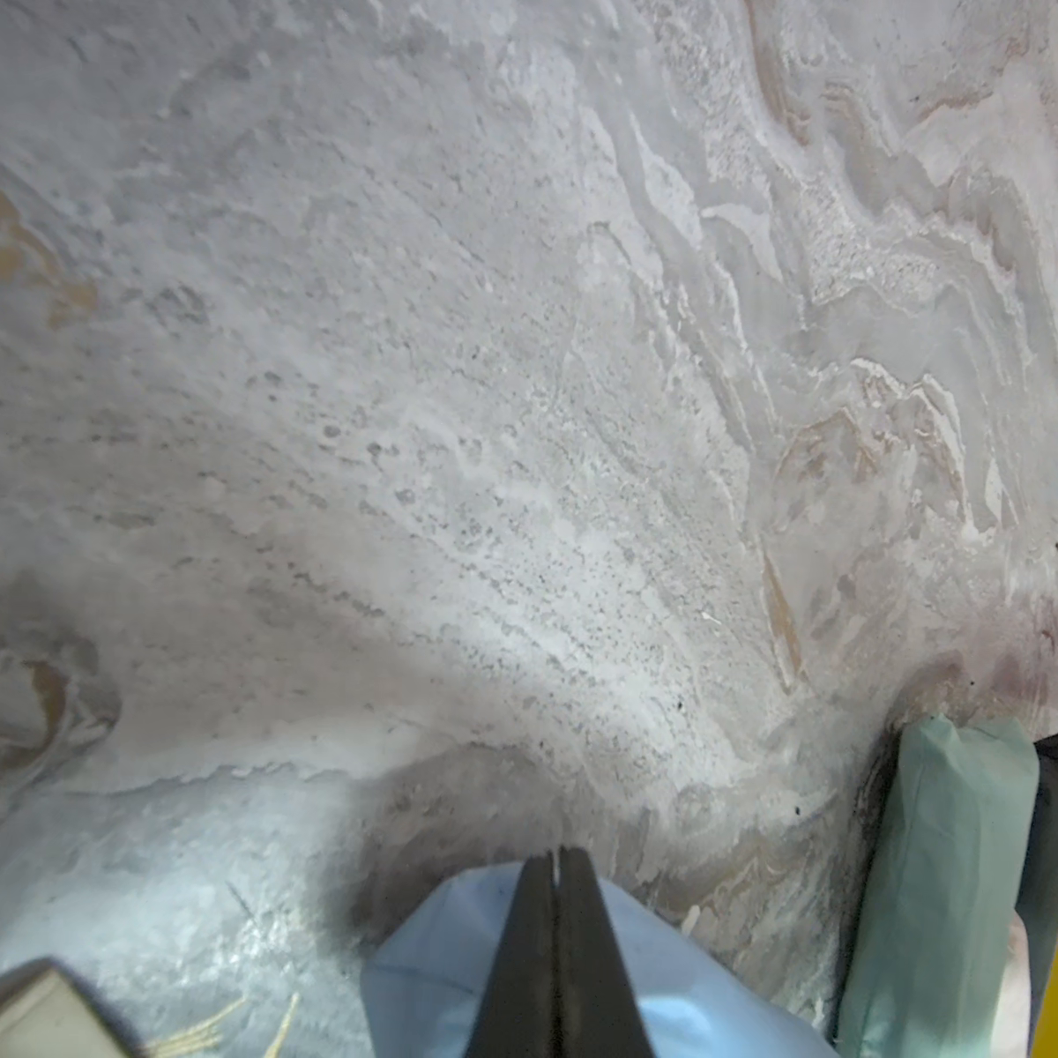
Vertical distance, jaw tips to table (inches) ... 1.6
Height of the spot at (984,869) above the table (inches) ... 1.6
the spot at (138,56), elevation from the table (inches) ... 0.0
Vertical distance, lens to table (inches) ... 4.4
